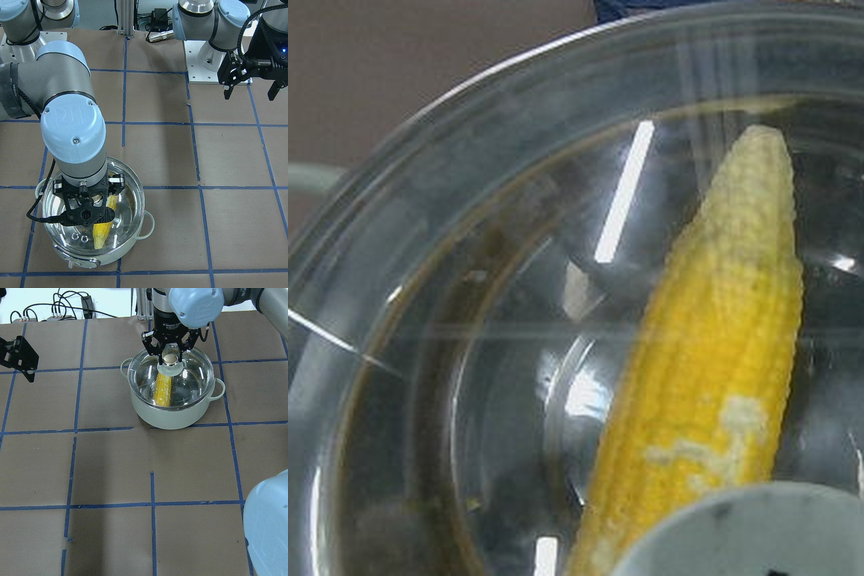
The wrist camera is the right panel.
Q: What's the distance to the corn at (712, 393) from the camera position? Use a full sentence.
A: Measured from the camera, the corn at (712, 393) is 23.1 centimetres away.
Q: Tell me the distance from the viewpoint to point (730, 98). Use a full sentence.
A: The camera depth at point (730, 98) is 20.1 centimetres.
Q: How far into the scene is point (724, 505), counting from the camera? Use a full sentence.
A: Seen from the camera, point (724, 505) lies at a depth of 15.8 centimetres.
